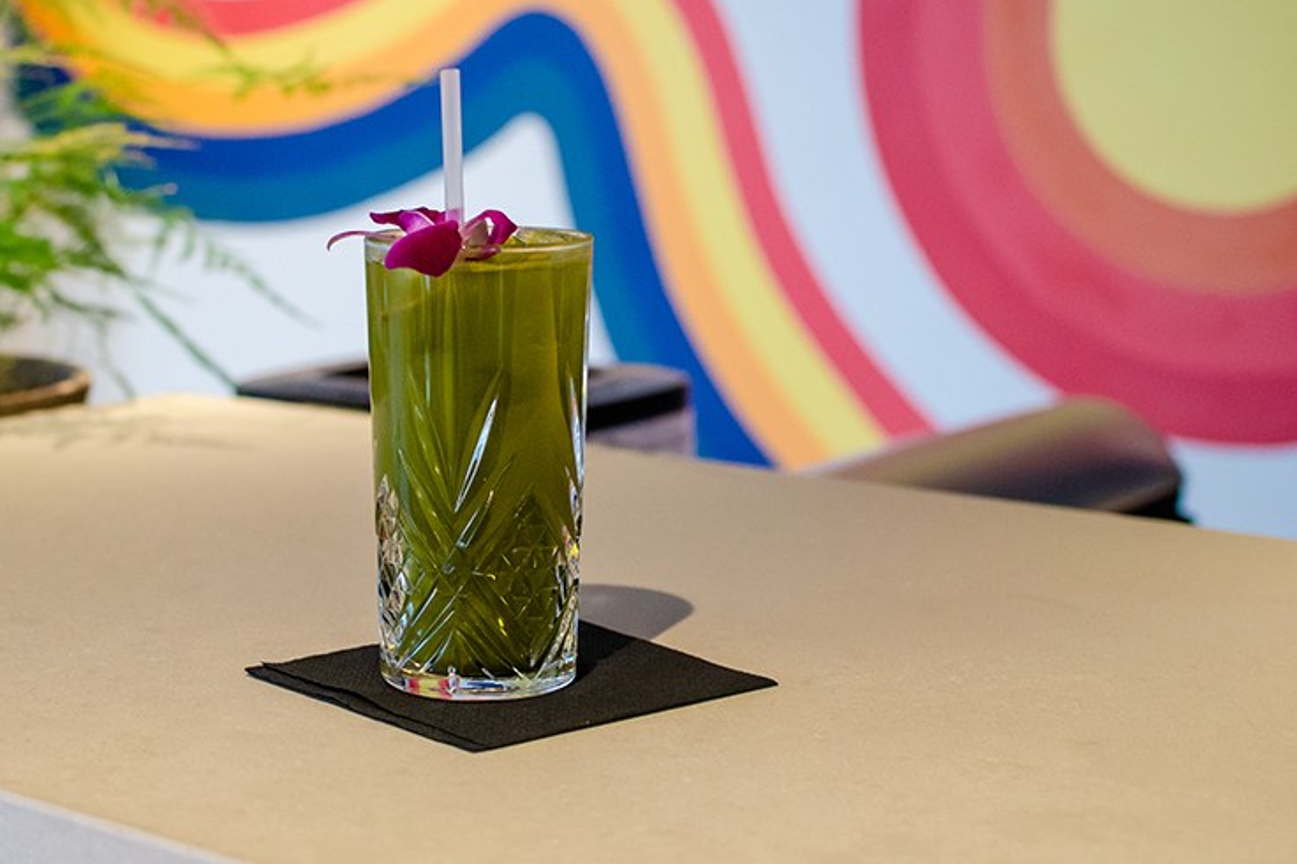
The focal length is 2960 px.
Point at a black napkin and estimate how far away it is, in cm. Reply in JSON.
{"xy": [510, 723], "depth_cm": 94.4}
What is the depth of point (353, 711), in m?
0.96
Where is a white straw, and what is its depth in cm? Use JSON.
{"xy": [452, 145], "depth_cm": 99.0}
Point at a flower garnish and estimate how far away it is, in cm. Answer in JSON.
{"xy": [437, 238], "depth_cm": 95.9}
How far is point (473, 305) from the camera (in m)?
0.97
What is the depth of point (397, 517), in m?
1.00
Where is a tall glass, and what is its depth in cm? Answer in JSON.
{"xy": [480, 466], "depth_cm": 98.1}
